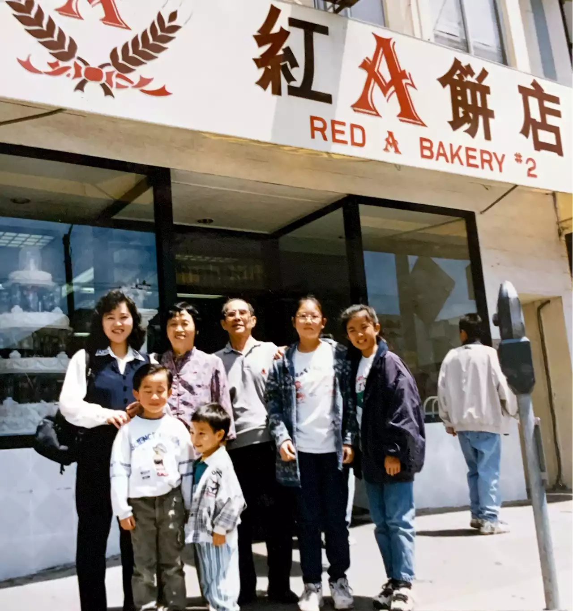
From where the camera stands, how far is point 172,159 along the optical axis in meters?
5.79

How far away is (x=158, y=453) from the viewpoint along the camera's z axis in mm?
3639

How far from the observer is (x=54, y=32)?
4270 millimetres

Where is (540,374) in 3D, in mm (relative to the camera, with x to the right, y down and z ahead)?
(3357, 914, 8539)

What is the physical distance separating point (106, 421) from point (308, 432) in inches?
47.0

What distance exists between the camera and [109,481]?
144 inches

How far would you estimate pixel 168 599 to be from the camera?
11.8 feet

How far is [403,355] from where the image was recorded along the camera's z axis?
722 centimetres

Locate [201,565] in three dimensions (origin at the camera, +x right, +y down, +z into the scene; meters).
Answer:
(-0.49, 1.50, 3.72)

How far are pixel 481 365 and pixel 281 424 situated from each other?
2.73m

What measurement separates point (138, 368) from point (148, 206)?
91.7 inches

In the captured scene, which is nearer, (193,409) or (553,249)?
(193,409)

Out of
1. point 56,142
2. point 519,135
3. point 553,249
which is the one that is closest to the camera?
point 56,142

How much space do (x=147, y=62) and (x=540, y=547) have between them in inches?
158

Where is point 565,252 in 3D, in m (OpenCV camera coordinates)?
(3.66, -0.69, 8.48)

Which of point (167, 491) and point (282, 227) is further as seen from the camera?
point (282, 227)

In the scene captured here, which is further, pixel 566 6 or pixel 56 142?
pixel 566 6

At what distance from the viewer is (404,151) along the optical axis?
582cm

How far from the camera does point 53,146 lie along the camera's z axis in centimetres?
523

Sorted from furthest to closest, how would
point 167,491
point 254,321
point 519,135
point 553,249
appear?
1. point 553,249
2. point 519,135
3. point 254,321
4. point 167,491

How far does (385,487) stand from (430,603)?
78cm

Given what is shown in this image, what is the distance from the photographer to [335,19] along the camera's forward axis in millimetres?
5625

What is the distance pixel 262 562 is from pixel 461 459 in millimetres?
2937
